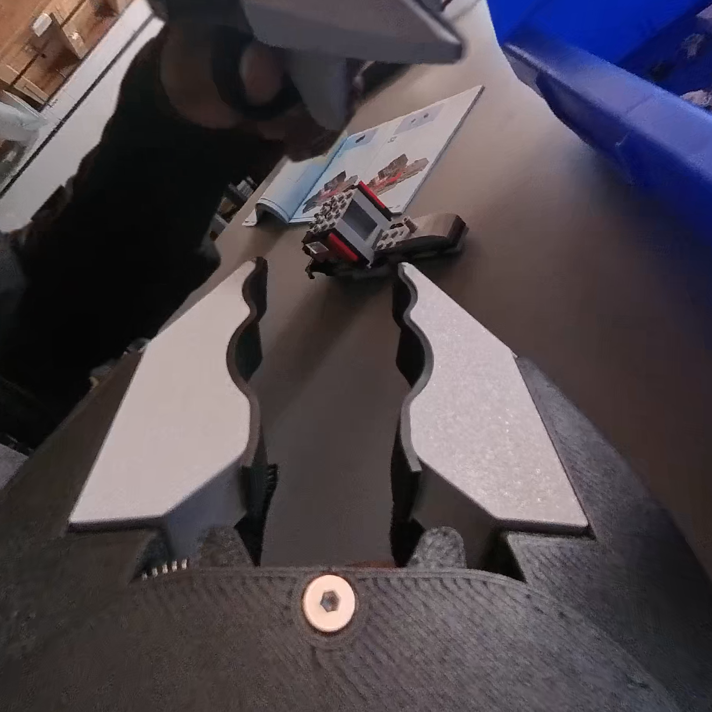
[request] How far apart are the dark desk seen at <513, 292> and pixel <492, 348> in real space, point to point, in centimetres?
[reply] 10.6
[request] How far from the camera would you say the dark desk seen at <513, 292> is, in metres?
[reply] 0.195
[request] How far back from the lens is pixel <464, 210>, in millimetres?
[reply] 251
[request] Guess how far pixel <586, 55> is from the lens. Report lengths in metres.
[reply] 0.160
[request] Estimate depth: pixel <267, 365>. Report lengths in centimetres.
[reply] 31.9
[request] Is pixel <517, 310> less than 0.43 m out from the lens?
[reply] yes
